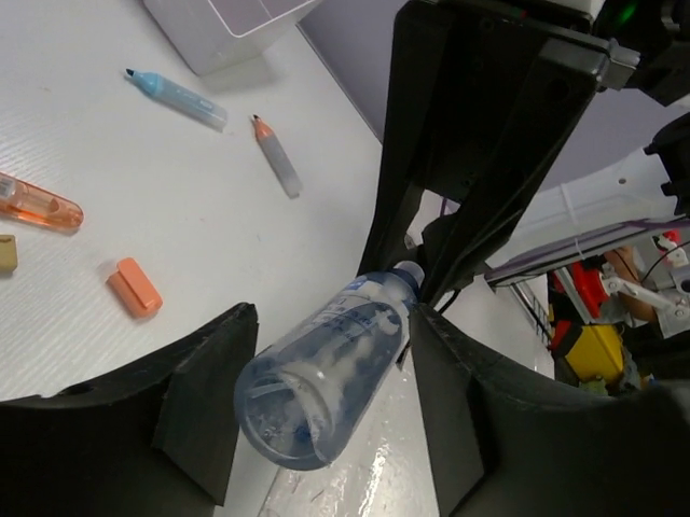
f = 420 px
distance camera to the spot at <645, 61> (cm): 20.7
distance camera to the spot at <234, 215> (cm): 42.6
distance camera to the spot at <209, 85> (cm): 46.3
distance camera to the spot at <184, 281> (cm): 35.9
